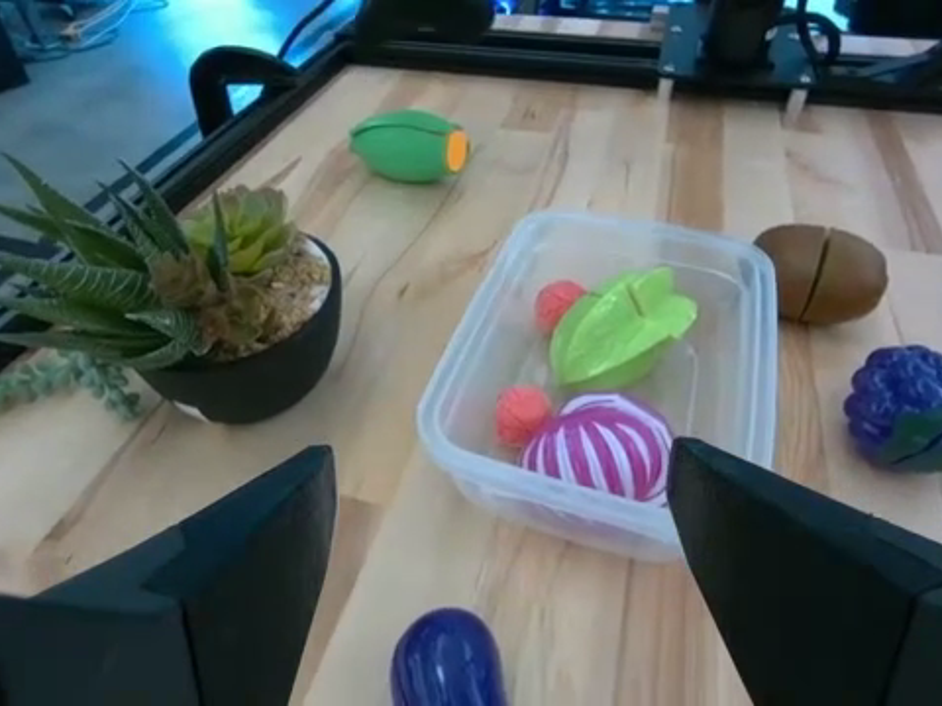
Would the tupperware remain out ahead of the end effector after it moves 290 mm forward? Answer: Nope
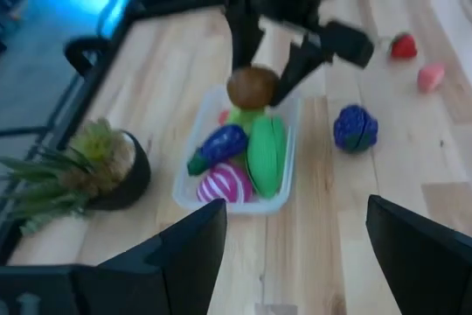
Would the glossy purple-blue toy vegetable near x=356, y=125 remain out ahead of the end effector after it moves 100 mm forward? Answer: Yep
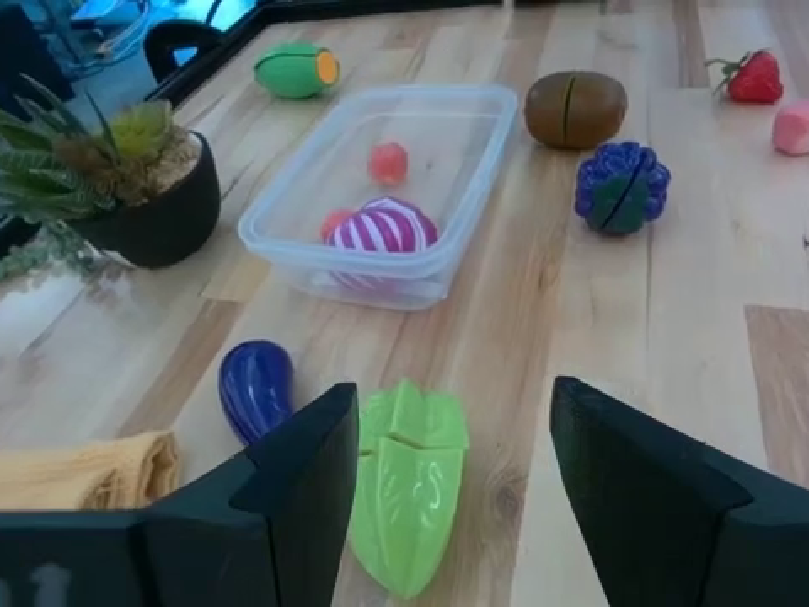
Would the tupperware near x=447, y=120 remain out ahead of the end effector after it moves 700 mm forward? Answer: Nope
